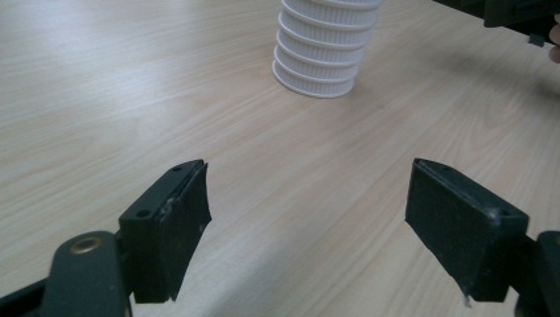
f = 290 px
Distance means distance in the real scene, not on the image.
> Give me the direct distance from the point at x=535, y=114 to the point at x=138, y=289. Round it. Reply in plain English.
37 centimeters or so.
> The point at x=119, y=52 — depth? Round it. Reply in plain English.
Roughly 26 centimeters from the viewpoint.
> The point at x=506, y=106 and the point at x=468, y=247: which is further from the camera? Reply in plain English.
Looks like the point at x=506, y=106.
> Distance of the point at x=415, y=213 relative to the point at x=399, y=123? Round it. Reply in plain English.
Around 16 centimeters, point to point.
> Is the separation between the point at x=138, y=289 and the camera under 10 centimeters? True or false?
true
